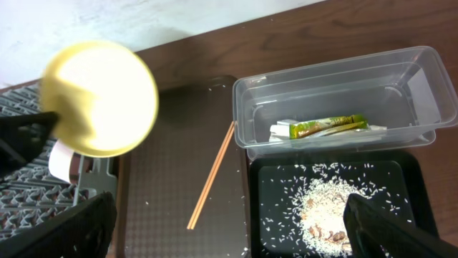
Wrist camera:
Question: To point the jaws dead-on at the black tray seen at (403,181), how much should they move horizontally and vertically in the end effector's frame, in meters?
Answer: 0.291 m right and 0.168 m down

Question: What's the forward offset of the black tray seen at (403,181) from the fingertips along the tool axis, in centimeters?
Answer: around 24.1 cm

